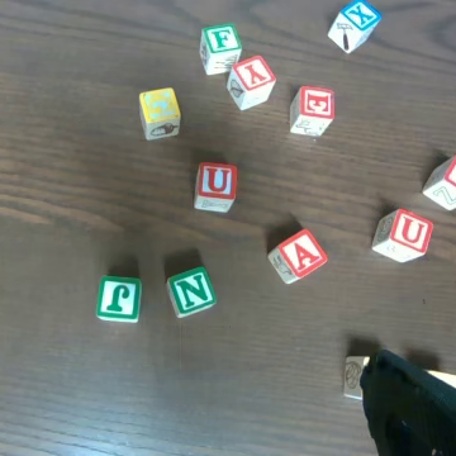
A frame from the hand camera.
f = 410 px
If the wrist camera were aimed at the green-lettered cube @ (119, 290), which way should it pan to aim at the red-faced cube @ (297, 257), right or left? Right.
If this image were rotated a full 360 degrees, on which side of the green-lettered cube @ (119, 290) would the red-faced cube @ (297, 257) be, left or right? Right.
